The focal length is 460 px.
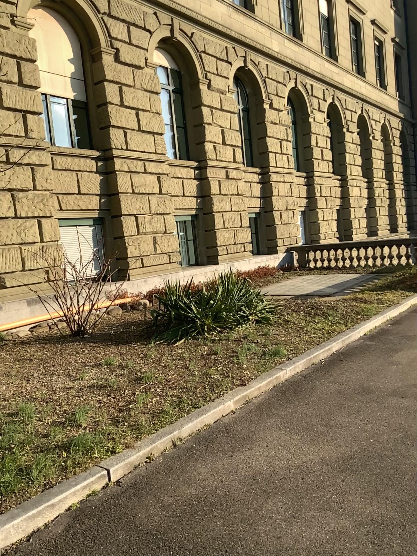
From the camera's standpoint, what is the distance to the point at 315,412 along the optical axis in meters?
3.97

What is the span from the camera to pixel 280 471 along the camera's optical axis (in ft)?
9.99

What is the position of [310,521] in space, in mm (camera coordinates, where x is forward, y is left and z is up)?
(2525, -564, -1365)

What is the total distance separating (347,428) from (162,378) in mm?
1960

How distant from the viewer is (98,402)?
167 inches

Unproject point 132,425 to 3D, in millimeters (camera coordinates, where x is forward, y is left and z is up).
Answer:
(3740, 609, -1247)

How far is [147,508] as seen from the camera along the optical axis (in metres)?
2.76

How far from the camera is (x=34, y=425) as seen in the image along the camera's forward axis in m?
3.69

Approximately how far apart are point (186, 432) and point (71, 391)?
1408mm

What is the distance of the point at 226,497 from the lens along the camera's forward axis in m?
2.81

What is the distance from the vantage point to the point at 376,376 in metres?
4.76

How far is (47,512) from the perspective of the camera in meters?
2.72

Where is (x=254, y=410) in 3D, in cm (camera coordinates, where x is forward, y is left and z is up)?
(412, -42, -124)

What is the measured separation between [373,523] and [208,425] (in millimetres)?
1646

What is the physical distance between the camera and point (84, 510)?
9.16ft
